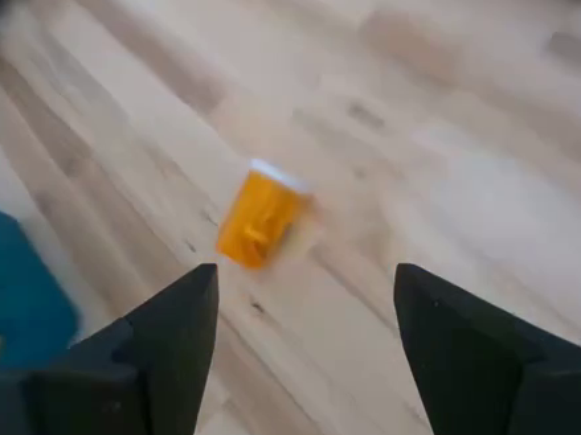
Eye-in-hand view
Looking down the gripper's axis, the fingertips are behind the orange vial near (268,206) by 19.3 cm.
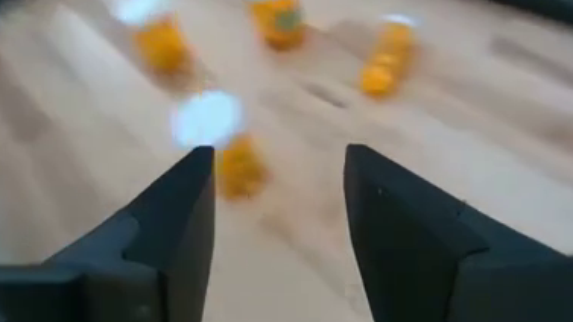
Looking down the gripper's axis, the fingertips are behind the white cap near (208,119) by 19.1 cm.
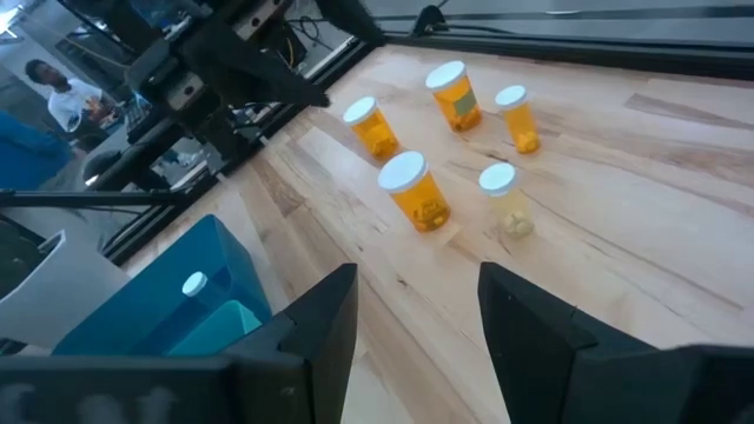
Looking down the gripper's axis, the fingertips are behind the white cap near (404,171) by 23.1 cm.
